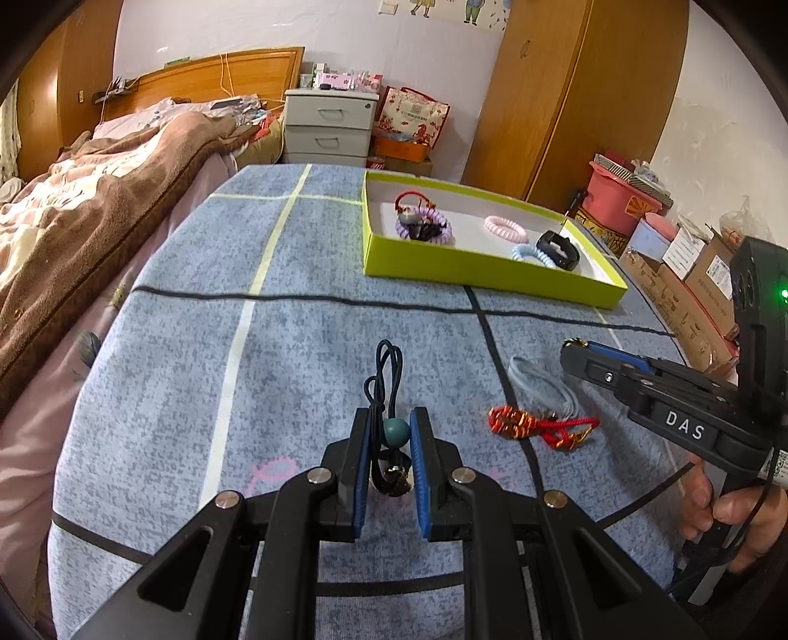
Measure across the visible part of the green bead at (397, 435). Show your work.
Real size ≈ 1.2 cm
Edges: (396, 417), (398, 448)
Apparent size = √((398 - 396)² + (448 - 417)²) = 31 px
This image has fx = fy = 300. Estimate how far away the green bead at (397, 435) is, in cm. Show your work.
Distance from the camera = focal length × real size / apparent size = 300 × 1.2 / 31 = 11.6 cm
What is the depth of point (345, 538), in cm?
6.4
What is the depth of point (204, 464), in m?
0.108
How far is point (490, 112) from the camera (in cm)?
120.9
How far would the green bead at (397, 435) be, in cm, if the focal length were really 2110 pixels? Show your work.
Distance from the camera = focal length × real size / apparent size = 2110 × 1.2 / 31 = 81.7 cm
